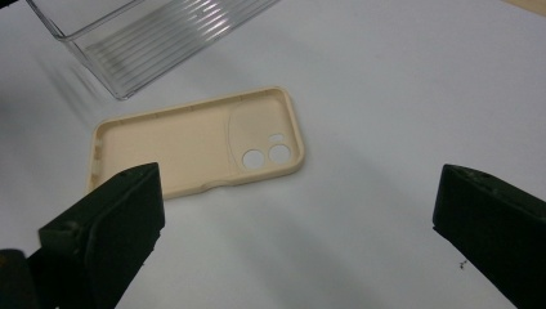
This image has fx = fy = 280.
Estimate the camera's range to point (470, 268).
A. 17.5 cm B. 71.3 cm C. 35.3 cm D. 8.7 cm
A

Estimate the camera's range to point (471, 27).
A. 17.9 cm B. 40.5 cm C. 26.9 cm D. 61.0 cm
C

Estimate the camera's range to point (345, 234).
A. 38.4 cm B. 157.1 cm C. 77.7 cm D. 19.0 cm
D

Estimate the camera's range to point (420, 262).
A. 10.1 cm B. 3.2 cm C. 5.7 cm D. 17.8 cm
D

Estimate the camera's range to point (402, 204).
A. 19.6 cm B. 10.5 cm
A

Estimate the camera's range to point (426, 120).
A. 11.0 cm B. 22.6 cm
B

